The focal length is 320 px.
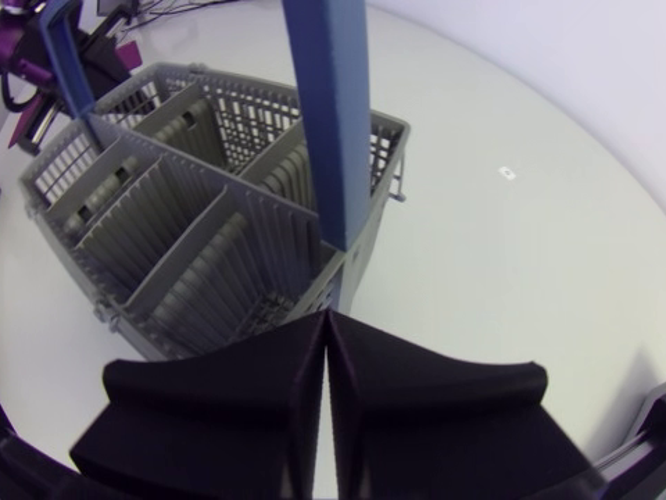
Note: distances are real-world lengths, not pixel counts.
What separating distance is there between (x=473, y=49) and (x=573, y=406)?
0.618m

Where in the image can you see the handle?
(330, 125)

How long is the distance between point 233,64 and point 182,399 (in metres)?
0.520

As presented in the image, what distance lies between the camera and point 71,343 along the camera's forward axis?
0.193m

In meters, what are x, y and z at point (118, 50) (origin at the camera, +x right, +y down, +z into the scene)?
(-0.544, -0.495, 0.538)

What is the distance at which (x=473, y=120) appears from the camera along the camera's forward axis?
1.147 feet

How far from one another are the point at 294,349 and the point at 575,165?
433 millimetres

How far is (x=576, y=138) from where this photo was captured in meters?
0.352

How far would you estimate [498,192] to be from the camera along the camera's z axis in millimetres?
284

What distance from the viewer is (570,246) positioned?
0.252 metres

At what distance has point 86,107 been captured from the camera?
0.164 meters

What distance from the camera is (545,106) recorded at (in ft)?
1.289

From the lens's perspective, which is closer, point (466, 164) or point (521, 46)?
point (466, 164)

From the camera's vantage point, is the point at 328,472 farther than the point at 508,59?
No

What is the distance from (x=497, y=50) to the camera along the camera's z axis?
448 mm

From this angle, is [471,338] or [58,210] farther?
[471,338]

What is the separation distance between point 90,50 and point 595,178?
0.585 m

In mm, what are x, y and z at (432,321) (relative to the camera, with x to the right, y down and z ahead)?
(72, 52, 217)

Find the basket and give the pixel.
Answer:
[218,299]
